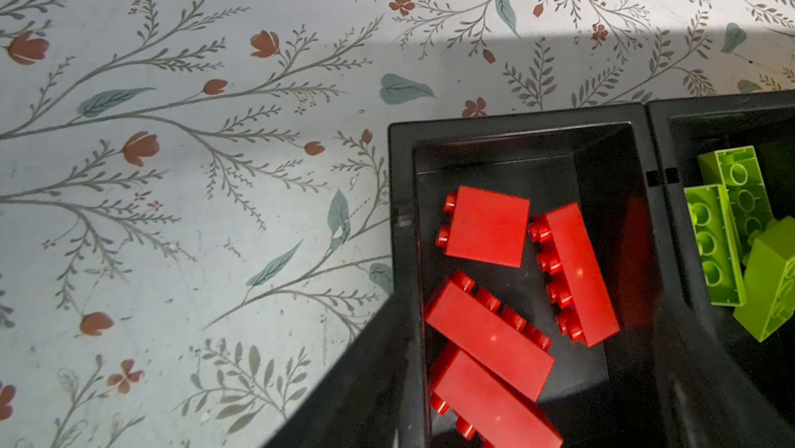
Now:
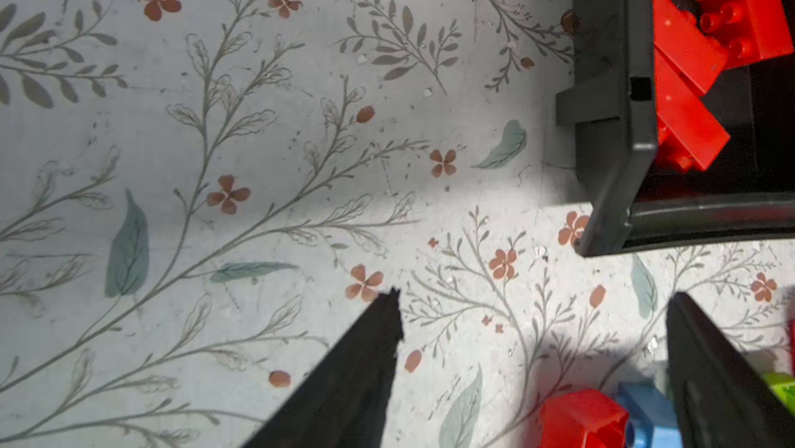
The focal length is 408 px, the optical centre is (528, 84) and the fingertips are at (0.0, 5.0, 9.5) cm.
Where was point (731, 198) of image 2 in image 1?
out of view
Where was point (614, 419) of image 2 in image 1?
out of view
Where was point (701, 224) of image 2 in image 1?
out of view
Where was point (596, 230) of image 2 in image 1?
out of view
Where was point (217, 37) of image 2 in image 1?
[49, 435]
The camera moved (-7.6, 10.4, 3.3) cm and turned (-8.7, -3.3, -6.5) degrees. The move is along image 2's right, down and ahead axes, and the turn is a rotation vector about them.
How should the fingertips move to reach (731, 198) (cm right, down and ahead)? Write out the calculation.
Match in image 1: out of view, so can't triangulate
Depth by eye: about 16.1 cm
Right of the camera: about 8.0 cm
Down from the camera: about 4.2 cm
Offset = (right, down, depth) - fingertips = (8.0, 4.2, 16.1) - (0.0, 5.0, 9.5) = (8.0, -0.8, 6.6) cm
Between the fingers? no
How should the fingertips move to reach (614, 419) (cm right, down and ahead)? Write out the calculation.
Match in image 1: out of view, so can't triangulate
Depth by eye: about 15.9 cm
Right of the camera: about 3.3 cm
Down from the camera: about 12.2 cm
Offset = (right, down, depth) - fingertips = (3.3, 12.2, 15.9) - (0.0, 5.0, 9.5) = (3.3, 7.2, 6.4) cm
Between the fingers? no
